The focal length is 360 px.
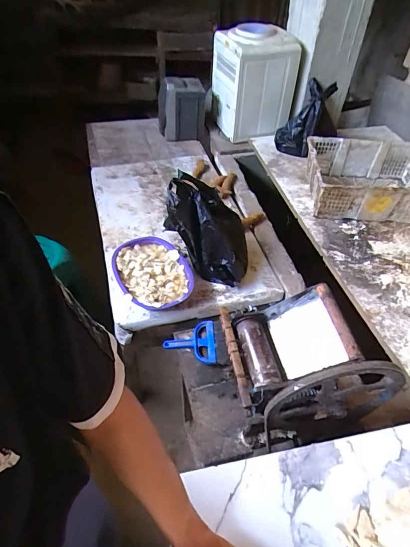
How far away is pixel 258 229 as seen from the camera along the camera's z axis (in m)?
1.341

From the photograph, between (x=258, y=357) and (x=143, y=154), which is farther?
(x=143, y=154)

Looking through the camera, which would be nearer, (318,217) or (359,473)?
(359,473)

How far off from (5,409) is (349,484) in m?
0.531

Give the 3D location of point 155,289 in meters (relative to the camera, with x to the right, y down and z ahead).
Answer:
(-0.147, 0.046, 1.054)

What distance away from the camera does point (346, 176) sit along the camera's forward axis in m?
1.542

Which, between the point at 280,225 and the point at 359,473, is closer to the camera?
the point at 359,473

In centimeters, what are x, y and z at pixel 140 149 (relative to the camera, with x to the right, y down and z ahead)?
(-32.3, -62.5, 179.3)

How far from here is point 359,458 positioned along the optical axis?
599 millimetres

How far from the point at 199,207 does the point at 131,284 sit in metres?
0.304

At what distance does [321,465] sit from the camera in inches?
23.10

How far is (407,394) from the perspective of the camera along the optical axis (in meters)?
0.936

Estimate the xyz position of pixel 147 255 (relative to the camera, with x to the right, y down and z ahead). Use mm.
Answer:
(-185, -58, 1145)

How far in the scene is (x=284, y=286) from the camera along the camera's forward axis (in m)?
1.167

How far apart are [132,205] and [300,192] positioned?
68.5 cm

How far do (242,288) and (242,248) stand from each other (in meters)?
0.132

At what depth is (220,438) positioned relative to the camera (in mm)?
830

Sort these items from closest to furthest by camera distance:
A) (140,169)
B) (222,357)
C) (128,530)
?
(222,357), (128,530), (140,169)

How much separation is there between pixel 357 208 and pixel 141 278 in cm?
86.4

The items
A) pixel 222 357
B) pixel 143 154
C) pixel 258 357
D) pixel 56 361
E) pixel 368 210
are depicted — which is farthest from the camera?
pixel 143 154

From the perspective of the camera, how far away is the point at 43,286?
0.284 meters

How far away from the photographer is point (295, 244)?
52.89 inches

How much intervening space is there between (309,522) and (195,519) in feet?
0.597
